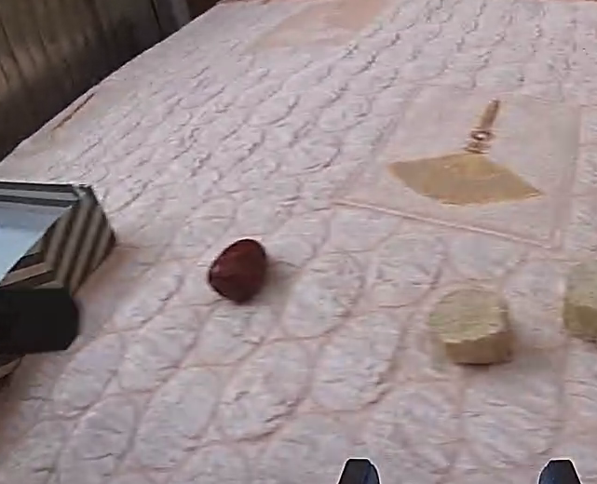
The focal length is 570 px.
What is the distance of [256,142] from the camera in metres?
0.341

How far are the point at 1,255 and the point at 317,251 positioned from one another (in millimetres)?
216

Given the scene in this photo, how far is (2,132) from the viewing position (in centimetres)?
61.7

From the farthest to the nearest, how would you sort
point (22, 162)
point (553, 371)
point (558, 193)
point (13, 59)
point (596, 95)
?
point (13, 59), point (22, 162), point (596, 95), point (558, 193), point (553, 371)

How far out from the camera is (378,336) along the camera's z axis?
0.200m

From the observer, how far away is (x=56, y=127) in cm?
49.8

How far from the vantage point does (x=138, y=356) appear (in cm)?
22.7

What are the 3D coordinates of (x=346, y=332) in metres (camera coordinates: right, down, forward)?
(0.017, 0.033, 0.206)

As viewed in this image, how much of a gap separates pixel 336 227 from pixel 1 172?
356 mm

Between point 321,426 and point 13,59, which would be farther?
point 13,59

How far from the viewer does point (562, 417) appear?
0.154 meters

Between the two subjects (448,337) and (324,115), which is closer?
(448,337)

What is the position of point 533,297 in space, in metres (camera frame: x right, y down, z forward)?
(0.084, 0.019, 0.194)

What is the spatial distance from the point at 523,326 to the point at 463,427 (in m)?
0.046

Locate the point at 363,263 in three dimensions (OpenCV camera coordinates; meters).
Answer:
(0.027, 0.009, 0.233)

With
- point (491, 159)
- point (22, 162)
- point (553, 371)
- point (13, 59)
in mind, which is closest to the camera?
point (553, 371)

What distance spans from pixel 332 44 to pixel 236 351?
0.315 m

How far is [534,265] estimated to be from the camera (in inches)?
8.15

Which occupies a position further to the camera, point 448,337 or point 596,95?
point 596,95

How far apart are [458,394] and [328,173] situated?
0.499ft

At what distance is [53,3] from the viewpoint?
0.636 m

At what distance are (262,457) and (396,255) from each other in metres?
0.099

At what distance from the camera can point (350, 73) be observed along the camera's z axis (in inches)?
15.38
